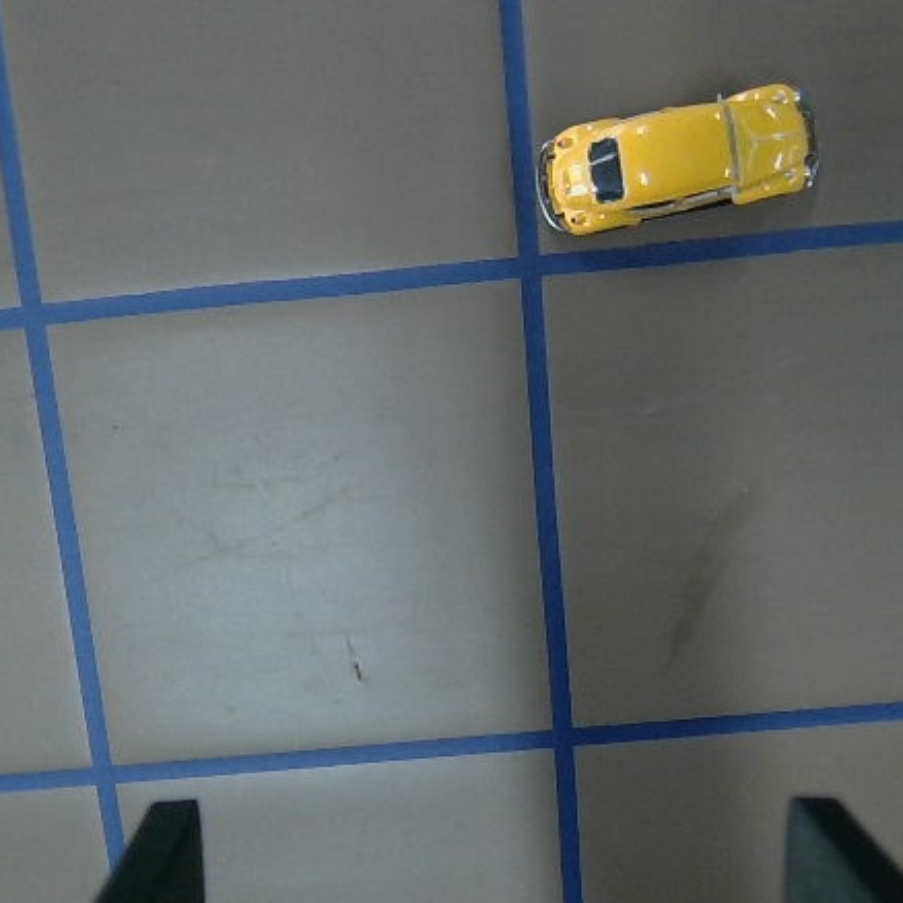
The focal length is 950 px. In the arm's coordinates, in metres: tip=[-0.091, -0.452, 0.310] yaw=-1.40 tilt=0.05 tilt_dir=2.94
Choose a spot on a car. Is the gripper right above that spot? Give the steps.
Car: pixel (739, 149)
Where the gripper would land: (463, 489)
Gap right in the picture ≈ 0.119 m
Gap up in the picture ≈ 0.156 m
Picture right, in the arm's axes = (cos(yaw), sin(yaw)) = (cos(-1.40), sin(-1.40)) = (0.170, -0.985)
Picture up, in the arm's axes = (-sin(yaw), cos(yaw)) = (0.985, 0.170)
Move = gap right × picture right + gap up × picture up = 0.119 × (0.170, -0.985) + 0.156 × (0.985, 0.170) = (0.174, -0.091) m
New position = tip + move = (-0.091, -0.452) + (0.174, -0.091) = (0.083, -0.543) m
Length of the move = √(0.174² + (-0.091)²) = 0.196 m
Lined up (within 0.02 m)? 0.196 ≥ 0.02, so no
